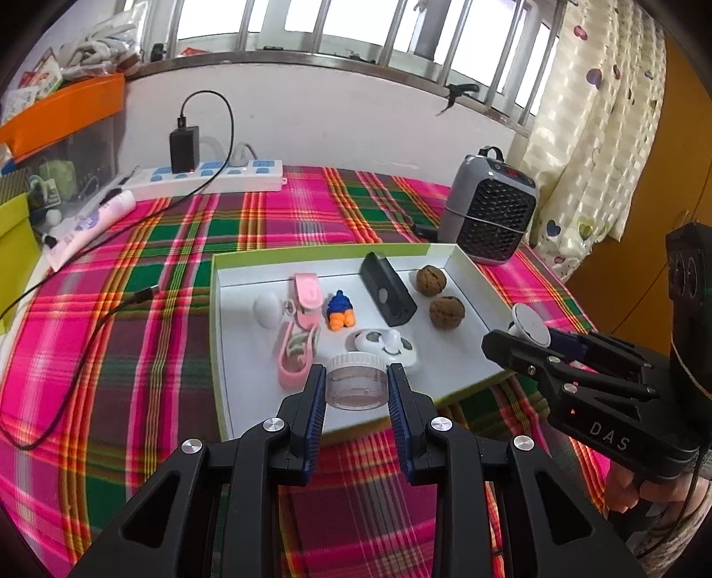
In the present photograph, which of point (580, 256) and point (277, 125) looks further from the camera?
point (580, 256)

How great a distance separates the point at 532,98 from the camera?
460 millimetres

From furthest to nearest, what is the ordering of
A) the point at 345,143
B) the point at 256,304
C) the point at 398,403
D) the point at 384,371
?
the point at 345,143
the point at 256,304
the point at 384,371
the point at 398,403

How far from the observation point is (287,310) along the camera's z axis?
0.690 ft

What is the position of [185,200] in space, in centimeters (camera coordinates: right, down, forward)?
(-23.0, -13.8, 30.1)

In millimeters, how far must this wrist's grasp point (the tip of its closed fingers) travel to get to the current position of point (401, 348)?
61

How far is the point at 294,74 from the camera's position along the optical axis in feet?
1.184

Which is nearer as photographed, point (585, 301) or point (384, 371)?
point (384, 371)

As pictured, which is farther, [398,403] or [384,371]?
[384,371]

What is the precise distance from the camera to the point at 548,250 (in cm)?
66.5

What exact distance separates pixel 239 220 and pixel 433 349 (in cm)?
24.9

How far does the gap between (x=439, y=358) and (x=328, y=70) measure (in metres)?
0.512

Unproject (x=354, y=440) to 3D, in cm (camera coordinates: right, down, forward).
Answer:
(-0.1, 8.5, 15.4)

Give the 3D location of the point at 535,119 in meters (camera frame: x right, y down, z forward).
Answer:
(0.441, -0.449, 0.450)

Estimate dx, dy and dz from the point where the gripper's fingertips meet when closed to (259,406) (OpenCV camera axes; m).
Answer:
(-0.060, 0.030, 0.023)

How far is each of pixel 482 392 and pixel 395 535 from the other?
5.09 inches

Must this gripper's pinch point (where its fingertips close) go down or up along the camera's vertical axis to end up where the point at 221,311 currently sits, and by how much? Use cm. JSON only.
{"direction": "up", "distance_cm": 2.8}

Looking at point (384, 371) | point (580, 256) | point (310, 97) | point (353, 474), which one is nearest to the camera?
point (384, 371)

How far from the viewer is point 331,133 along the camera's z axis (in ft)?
1.532

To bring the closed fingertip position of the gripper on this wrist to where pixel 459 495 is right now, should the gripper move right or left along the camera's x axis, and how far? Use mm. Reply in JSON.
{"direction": "right", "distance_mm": 25}

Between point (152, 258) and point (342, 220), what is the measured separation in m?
0.228

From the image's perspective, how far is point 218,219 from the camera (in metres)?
0.280

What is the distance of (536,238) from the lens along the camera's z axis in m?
0.667

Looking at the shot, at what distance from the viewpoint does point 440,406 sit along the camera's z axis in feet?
0.558

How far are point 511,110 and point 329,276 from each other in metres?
0.743

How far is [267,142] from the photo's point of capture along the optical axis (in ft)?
1.460

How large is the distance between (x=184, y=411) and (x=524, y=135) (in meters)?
0.831
